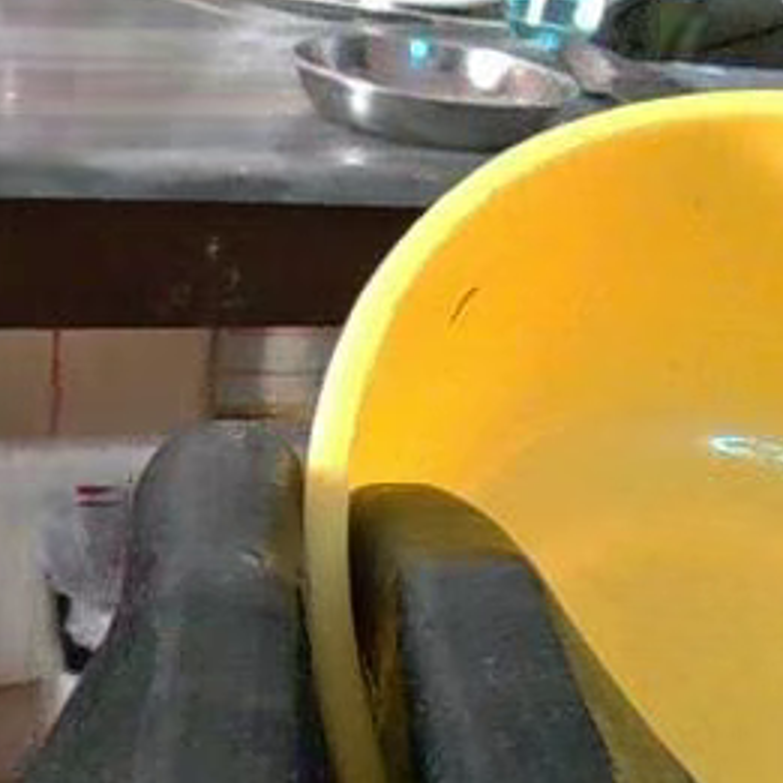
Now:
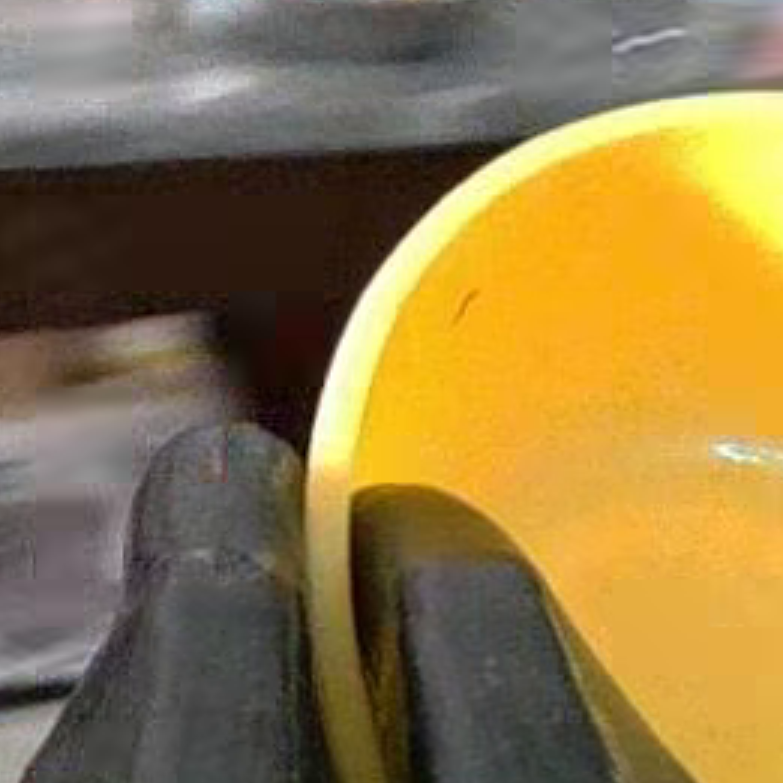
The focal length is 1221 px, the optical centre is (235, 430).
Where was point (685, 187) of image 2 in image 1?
moved
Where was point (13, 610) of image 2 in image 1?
hidden
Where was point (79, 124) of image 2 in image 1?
[241, 176]
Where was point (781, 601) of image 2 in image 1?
moved
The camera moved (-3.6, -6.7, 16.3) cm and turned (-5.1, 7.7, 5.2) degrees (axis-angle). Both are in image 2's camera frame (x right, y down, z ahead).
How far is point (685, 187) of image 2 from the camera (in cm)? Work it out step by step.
In image 1: it moved, so can't triangulate
Depth by eye ≈ 12.4 cm
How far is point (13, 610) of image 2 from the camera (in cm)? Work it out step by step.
In image 1: hidden, so can't triangulate
Depth by eye ≈ 85.8 cm
